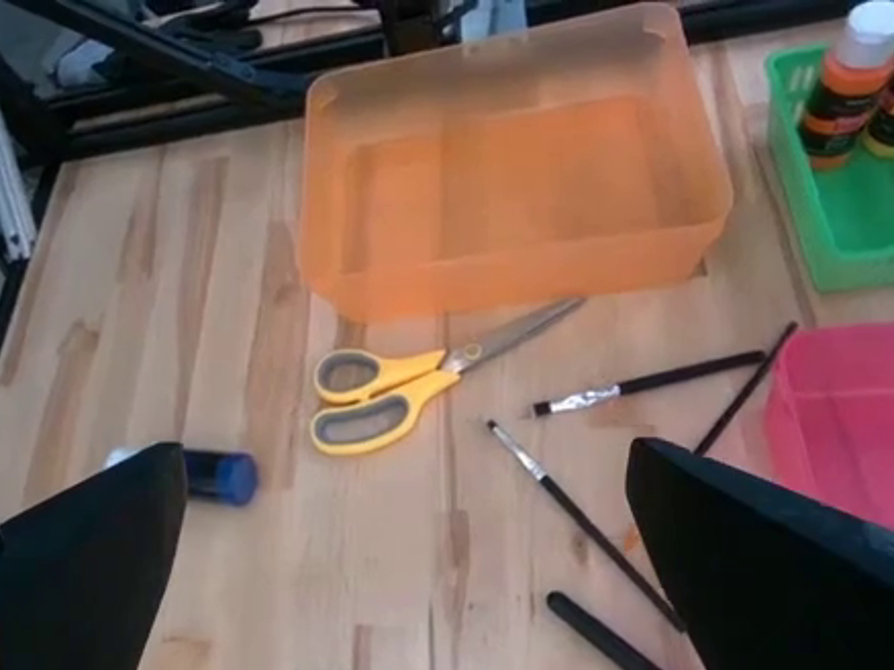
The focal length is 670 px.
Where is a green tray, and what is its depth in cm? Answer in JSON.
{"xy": [868, 197], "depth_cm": 40.5}
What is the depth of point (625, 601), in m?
0.347
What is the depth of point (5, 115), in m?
0.586
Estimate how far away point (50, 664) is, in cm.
6.8
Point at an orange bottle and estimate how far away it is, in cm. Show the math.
Pixel: (860, 58)
Edges: (823, 67), (879, 97)
Size in the image = √((879 - 823)² + (97 - 67)²) = 64 px
Actual size ≈ 3.5 cm
Distance from the camera = focal length × actual size / size in the image = 670 × 3.5 / 64 = 36.6 cm
